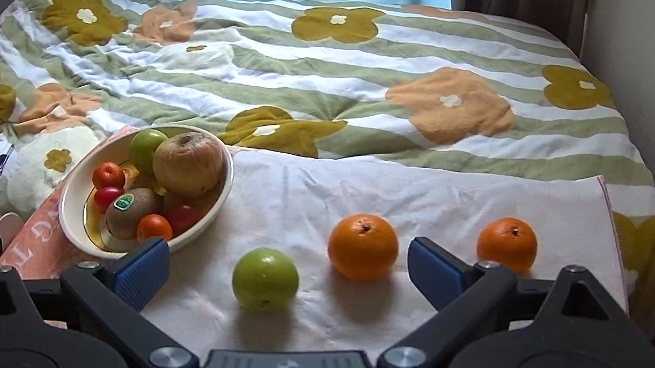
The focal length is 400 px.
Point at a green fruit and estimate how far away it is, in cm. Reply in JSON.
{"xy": [265, 279], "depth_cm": 29.4}
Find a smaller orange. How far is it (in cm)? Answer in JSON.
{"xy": [507, 244], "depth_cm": 29.6}
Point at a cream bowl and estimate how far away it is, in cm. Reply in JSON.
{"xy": [72, 215], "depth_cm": 38.6}
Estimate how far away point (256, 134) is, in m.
0.780
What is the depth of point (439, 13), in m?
1.186
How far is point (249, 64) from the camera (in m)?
1.029
